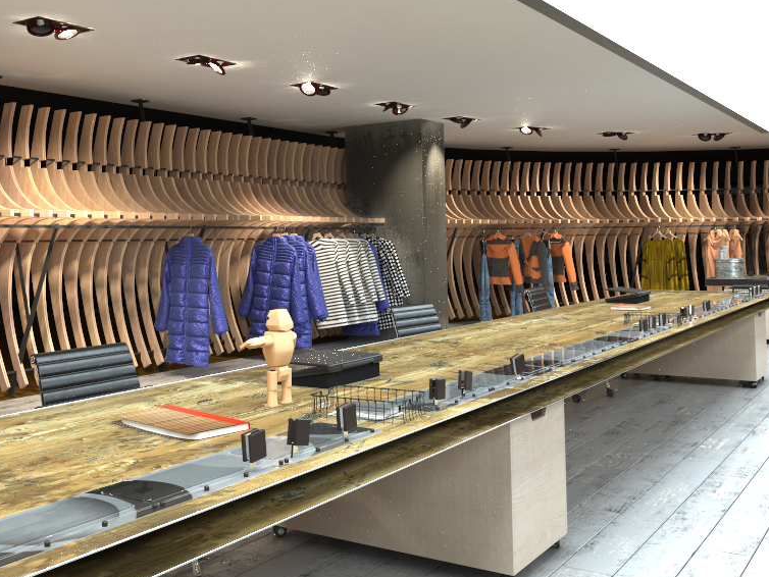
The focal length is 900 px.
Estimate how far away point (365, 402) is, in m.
2.623
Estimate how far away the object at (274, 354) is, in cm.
283.2
